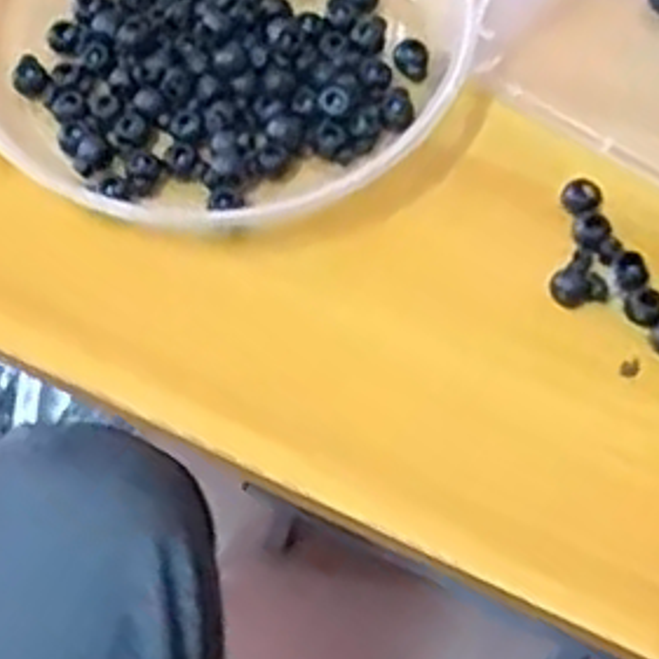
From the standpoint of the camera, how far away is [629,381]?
540 mm

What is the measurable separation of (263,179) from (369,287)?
65 mm

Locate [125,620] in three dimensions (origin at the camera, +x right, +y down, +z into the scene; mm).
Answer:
(-82, 118, 524)

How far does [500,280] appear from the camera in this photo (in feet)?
1.840

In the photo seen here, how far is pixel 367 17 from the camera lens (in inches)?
23.68

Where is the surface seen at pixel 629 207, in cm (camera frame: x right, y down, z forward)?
(12.5, -5.1, 56.4)

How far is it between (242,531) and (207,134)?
465mm

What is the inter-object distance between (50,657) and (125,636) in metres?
0.031

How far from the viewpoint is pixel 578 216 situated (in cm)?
55.8

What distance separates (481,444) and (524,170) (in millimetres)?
120

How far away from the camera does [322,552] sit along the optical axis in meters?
0.975

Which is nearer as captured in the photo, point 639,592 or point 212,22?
point 639,592

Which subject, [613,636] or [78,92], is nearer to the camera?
[613,636]

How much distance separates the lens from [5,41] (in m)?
0.585

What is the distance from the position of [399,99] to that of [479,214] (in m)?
0.062

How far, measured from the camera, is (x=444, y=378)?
56.1 centimetres

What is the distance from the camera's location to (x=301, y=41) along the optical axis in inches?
22.87

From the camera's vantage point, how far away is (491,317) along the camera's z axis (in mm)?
560

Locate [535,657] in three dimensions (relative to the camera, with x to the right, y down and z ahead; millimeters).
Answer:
(146, 234, 954)

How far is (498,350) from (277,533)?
451mm

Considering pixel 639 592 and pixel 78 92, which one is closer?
pixel 639 592
